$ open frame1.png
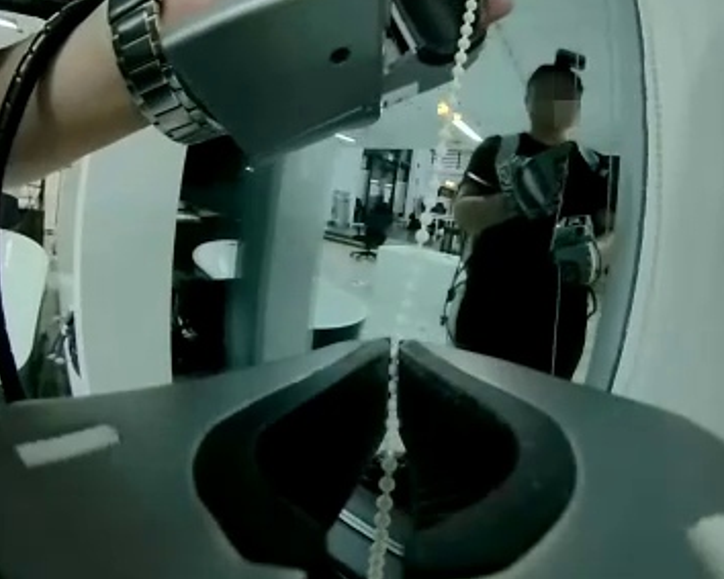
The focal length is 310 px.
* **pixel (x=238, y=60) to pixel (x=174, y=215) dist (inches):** 24
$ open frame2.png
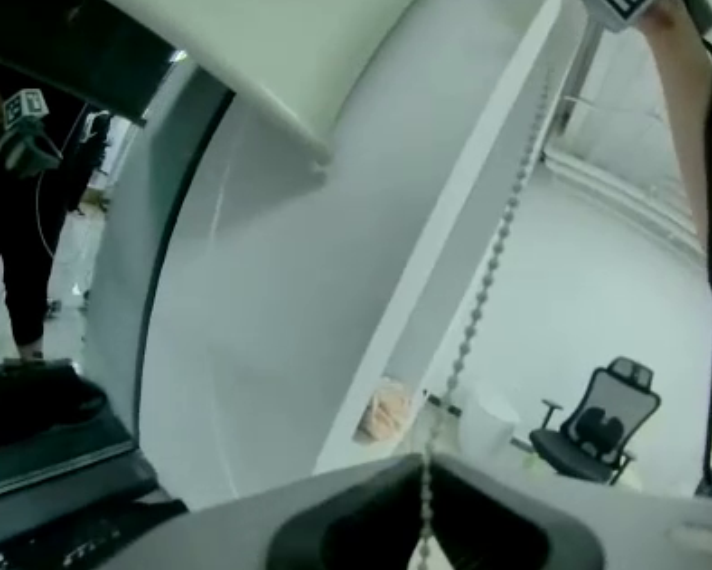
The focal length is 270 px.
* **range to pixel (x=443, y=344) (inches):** 38
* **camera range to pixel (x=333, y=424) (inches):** 9
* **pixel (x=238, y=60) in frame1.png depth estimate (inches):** 3
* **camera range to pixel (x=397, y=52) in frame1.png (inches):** 4
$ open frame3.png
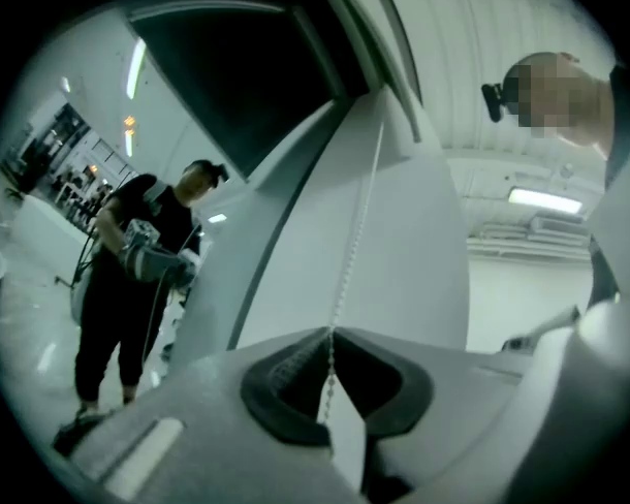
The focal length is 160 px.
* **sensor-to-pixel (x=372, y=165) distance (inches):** 13
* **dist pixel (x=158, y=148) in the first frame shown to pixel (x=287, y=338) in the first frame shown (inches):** 24
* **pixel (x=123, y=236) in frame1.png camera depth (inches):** 21
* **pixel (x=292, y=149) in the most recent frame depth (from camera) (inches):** 24
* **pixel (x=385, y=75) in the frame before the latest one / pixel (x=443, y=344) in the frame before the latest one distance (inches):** 35
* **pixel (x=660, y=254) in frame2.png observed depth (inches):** 64
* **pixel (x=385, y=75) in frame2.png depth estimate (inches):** 10
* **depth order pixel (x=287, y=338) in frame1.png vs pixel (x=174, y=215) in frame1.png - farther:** pixel (x=287, y=338) in frame1.png
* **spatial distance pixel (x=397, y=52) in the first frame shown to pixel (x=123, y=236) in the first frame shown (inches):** 25
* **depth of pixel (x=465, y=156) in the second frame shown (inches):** 9
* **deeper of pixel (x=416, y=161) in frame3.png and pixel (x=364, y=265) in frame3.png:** pixel (x=416, y=161) in frame3.png
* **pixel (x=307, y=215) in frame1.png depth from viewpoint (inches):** 34
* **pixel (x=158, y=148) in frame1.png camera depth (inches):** 20
